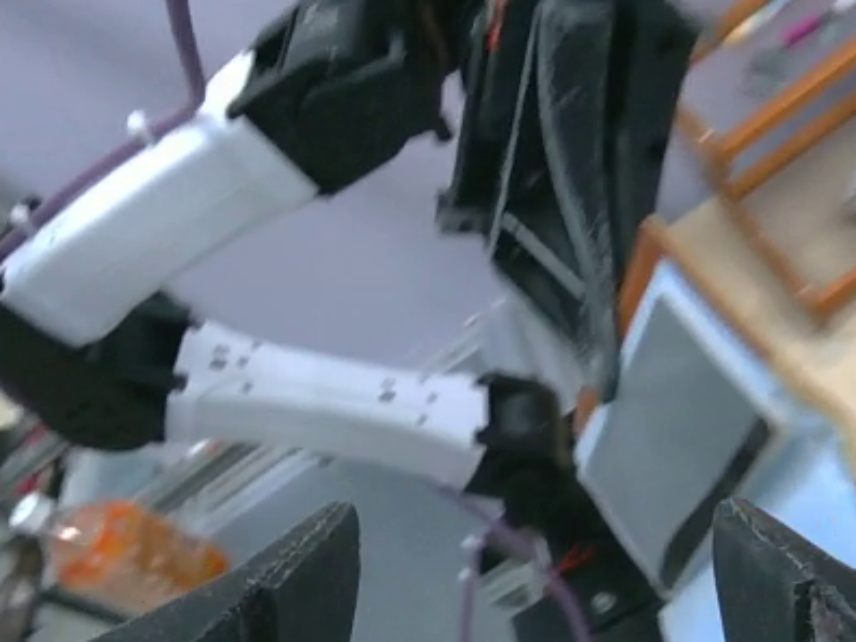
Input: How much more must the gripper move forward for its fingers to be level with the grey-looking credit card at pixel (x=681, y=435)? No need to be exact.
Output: Still 7 cm.
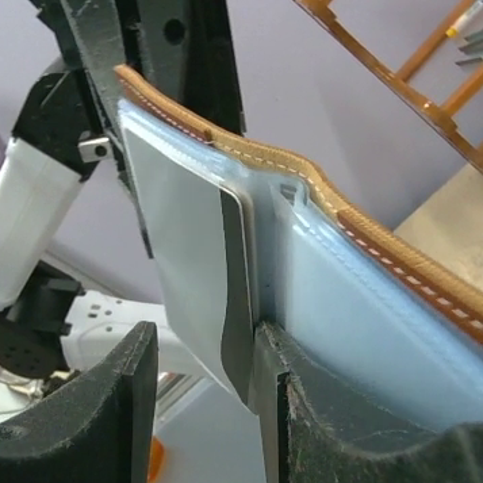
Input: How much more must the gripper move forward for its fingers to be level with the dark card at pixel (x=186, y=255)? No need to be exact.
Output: Still 2 cm.
